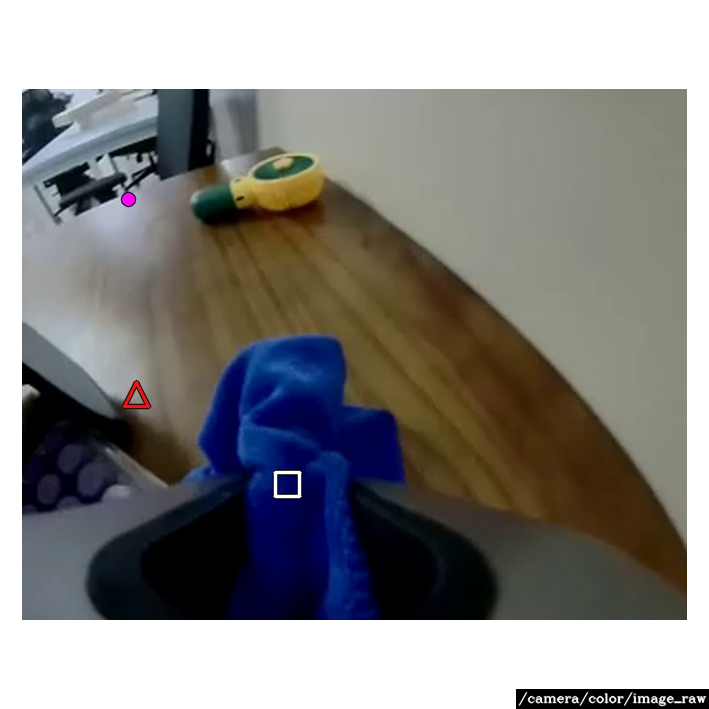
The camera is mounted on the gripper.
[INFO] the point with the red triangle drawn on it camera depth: 15.3cm
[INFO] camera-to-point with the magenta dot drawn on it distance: 30.5cm
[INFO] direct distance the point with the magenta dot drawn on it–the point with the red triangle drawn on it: 35.0cm
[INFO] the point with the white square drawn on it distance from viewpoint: 9.0cm
